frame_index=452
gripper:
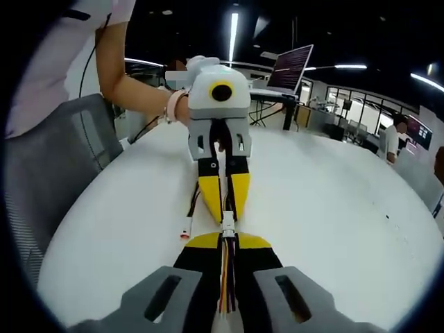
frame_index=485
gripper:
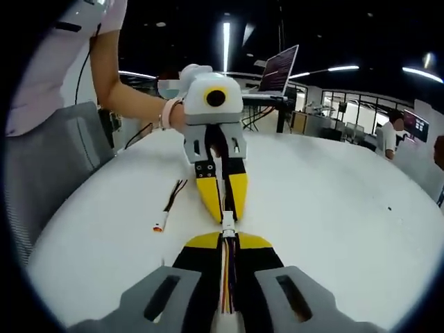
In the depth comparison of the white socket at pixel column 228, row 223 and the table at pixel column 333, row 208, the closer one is the white socket.
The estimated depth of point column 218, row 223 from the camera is 14.7 cm.
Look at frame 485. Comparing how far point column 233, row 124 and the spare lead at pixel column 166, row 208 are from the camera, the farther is point column 233, row 124.
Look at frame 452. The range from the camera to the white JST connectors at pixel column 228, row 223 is 13.6 cm.
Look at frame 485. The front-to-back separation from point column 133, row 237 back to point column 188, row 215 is 3.9 cm.
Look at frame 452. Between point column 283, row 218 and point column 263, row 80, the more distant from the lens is point column 263, row 80.
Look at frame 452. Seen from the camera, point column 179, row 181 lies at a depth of 22.4 cm.
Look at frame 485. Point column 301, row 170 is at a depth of 26.7 cm.
